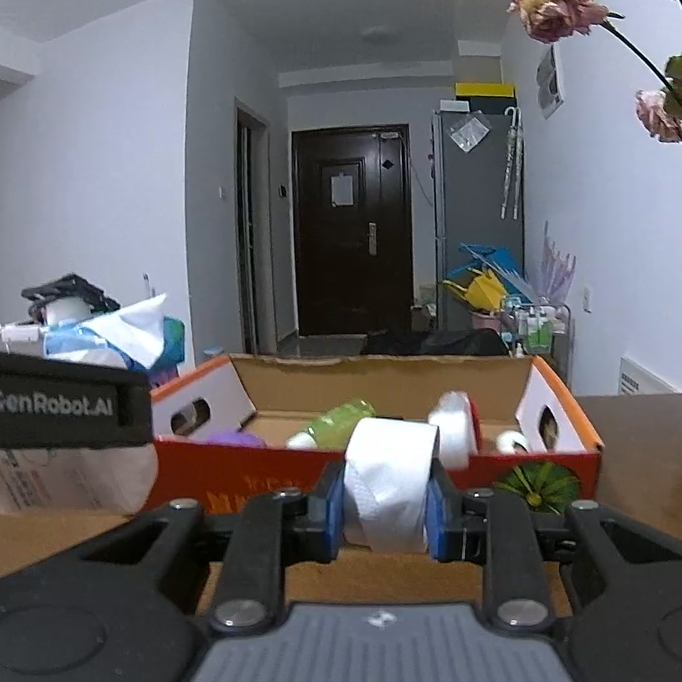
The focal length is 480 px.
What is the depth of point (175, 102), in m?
2.383
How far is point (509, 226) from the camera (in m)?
2.896
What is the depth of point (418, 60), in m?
3.905
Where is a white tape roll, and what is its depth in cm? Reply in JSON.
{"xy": [387, 453], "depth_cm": 13.1}
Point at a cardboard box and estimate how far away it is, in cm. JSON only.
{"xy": [265, 398], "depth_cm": 51.4}
